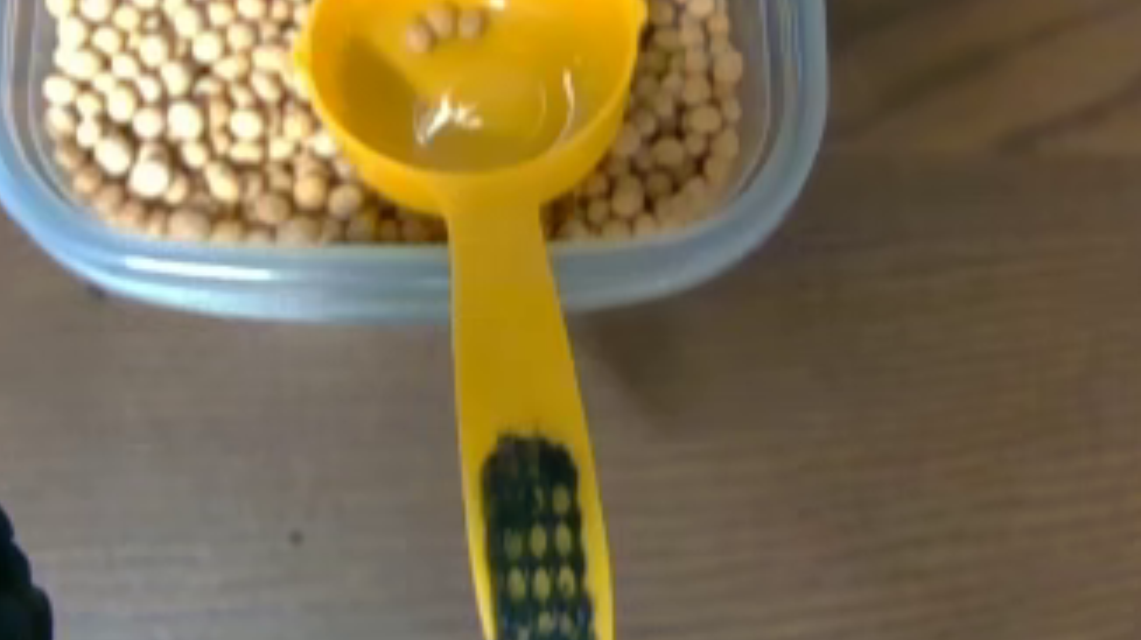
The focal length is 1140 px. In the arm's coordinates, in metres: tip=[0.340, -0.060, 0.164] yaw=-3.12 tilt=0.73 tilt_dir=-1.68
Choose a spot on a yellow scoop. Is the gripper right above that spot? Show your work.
Yellow scoop: pixel (470, 103)
Where the gripper would land: (497, 556)
Gap right in the picture: about -0.006 m
Gap up in the picture: about 0.090 m
Picture right, in the arm's axes = (cos(yaw), sin(yaw)) = (cos(-3.12), sin(-3.12)) = (-1.000, -0.022)
Picture up, in the arm's axes = (-sin(yaw), cos(yaw)) = (0.022, -1.000)
Move = gap right * picture right + gap up * picture up = -0.006 * (-1.000, -0.022) + 0.090 * (0.022, -1.000) = (0.008, -0.090) m
Goal = tip + move = (0.340, -0.060) + (0.008, -0.090) = (0.348, -0.150) m
Distance to move = sqrt(0.008^2 + (-0.090)^2) = 0.090 m
Lined up (within 0.02 m)? 0.090 >= 0.02, so no
